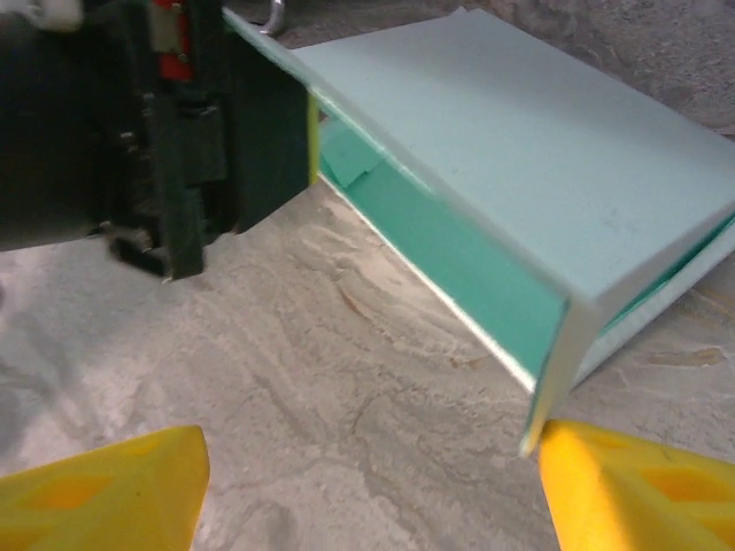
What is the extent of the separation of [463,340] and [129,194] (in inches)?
5.44

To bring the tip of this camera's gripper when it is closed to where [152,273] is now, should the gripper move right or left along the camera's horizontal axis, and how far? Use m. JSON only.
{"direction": "left", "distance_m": 0.056}

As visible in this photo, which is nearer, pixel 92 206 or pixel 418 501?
pixel 92 206

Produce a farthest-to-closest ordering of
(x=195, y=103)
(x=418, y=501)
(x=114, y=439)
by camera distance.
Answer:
(x=114, y=439), (x=418, y=501), (x=195, y=103)

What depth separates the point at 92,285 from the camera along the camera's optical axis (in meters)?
0.279

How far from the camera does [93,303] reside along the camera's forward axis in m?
0.272

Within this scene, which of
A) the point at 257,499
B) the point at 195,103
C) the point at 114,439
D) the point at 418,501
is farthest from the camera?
the point at 114,439

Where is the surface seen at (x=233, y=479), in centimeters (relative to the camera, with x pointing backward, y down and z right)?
(-20.1, 9.2, -6.1)

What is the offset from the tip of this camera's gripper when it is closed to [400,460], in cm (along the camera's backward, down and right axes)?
(-8.9, 4.0, 1.2)

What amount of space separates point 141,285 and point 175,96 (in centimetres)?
19.6

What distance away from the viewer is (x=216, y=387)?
222mm

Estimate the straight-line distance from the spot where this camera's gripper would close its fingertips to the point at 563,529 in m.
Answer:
0.039

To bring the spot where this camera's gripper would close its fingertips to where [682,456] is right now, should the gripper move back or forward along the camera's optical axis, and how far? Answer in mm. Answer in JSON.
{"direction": "back", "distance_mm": 20}

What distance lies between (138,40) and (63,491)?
8.6 centimetres

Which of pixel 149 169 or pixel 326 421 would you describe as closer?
pixel 149 169

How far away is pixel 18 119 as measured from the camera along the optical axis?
0.306 ft

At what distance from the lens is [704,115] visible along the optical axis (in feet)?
0.649

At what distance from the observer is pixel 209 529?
195 millimetres

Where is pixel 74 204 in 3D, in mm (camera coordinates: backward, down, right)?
(-107, -17, -71)

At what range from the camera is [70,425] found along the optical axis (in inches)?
9.50

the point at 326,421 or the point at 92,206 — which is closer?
the point at 92,206

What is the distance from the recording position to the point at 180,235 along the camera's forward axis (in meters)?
0.104

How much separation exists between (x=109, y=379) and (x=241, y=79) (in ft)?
0.635

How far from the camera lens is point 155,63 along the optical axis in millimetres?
95

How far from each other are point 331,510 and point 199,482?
0.353ft

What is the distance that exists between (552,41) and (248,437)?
0.256 meters

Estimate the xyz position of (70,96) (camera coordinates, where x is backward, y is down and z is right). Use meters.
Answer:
(-0.100, -0.041, -0.068)
